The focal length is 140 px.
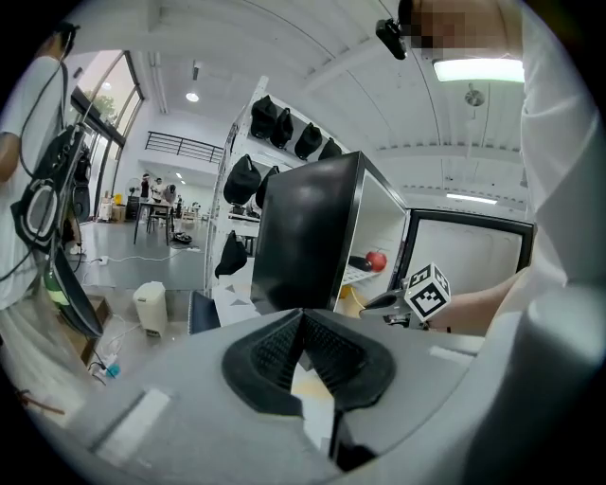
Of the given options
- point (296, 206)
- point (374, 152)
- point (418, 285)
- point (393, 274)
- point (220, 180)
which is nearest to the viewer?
point (418, 285)

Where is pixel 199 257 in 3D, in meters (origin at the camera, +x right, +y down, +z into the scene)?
(-1.720, 0.274, 2.069)

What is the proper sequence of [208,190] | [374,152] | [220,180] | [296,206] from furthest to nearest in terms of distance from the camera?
[208,190]
[374,152]
[220,180]
[296,206]

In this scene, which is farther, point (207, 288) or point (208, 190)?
point (208, 190)

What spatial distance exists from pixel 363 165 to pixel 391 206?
0.27 metres

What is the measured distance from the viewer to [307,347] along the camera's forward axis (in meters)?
0.09

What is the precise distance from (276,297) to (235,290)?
1.087 ft

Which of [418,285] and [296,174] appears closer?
[418,285]

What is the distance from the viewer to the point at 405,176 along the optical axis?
308.4 cm

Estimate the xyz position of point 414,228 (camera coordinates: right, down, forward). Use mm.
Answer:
(397, -43, 434)

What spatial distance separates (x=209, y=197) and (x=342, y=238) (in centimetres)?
514.9

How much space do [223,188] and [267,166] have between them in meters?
0.29

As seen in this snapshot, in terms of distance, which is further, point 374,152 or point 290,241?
point 374,152

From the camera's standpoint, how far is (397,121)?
155.8 centimetres

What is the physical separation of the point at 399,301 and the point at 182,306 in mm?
1653

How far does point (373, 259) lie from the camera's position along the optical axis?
1.586 feet

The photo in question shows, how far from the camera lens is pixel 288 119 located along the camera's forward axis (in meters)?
0.73

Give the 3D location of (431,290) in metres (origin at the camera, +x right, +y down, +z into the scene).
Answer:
(0.223, 0.086, 0.191)

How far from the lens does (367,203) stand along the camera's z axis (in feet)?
1.42

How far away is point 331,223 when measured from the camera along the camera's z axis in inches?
9.91

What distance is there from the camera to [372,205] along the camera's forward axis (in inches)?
17.47

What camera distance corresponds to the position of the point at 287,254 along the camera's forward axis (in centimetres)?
34.5

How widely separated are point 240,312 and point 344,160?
1.814 feet
